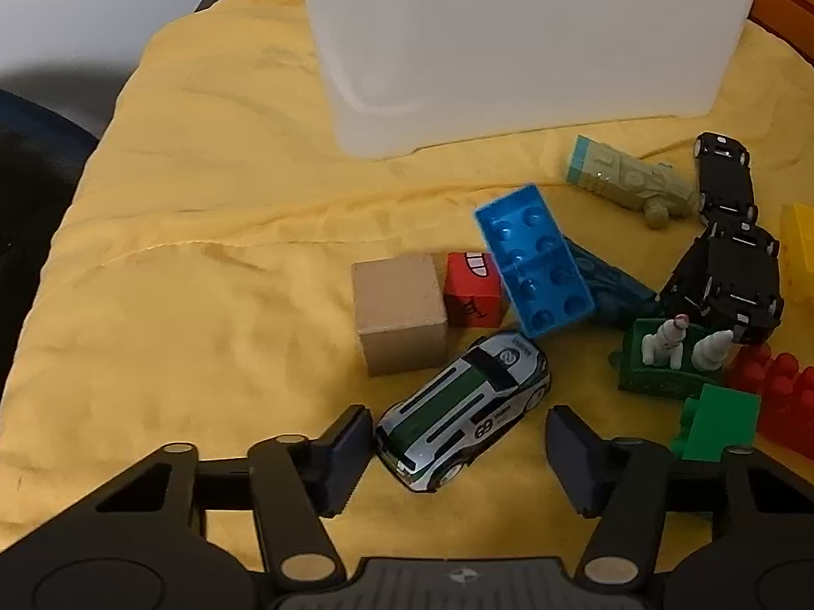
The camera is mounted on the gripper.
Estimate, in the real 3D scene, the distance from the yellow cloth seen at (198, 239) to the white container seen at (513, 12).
180 mm.
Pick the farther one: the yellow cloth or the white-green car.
The yellow cloth.
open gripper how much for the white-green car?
29 mm.
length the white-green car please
62 mm.
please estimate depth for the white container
207 mm.
